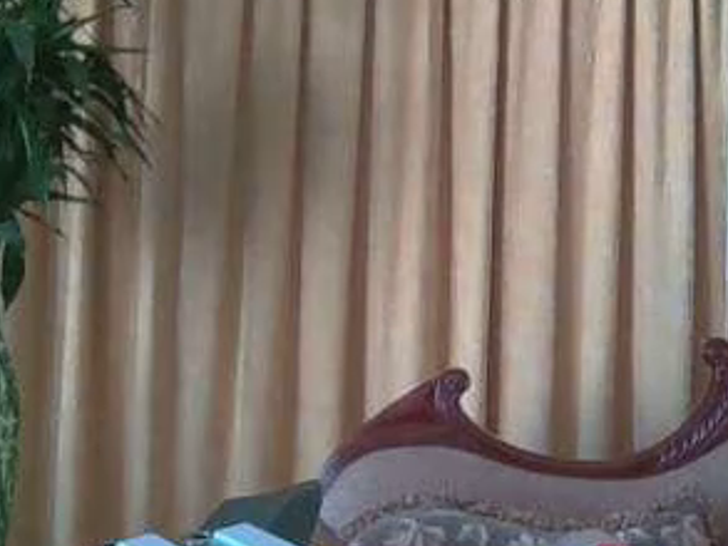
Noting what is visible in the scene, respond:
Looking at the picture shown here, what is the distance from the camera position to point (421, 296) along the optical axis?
2.59 meters

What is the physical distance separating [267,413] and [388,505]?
0.90 m

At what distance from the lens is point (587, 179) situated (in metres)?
2.53

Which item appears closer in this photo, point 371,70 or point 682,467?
point 682,467

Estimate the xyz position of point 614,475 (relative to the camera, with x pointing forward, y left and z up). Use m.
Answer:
(1.945, -0.513, -0.415)

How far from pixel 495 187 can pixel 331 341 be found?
597 millimetres

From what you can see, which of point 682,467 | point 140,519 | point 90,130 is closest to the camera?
point 682,467

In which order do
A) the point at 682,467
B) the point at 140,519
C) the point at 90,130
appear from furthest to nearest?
the point at 140,519 > the point at 90,130 > the point at 682,467

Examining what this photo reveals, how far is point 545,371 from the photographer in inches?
98.92

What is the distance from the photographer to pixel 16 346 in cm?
269.6

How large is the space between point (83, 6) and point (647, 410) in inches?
72.13

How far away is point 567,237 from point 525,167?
0.22 metres

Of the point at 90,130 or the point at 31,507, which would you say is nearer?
the point at 90,130

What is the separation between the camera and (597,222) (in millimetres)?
2517

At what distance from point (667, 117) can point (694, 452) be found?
37.80 inches

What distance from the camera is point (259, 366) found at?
2.66 metres

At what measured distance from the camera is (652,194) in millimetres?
2503

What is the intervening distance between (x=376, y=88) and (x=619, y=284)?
83.4 centimetres

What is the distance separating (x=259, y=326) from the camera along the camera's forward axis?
265.7cm

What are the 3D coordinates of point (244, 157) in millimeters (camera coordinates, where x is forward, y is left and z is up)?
(2665, 307, 307)

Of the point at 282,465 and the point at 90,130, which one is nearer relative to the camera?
the point at 90,130

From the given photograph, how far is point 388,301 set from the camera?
102.87 inches

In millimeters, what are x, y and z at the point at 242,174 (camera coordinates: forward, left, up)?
(2665, 314, 260)
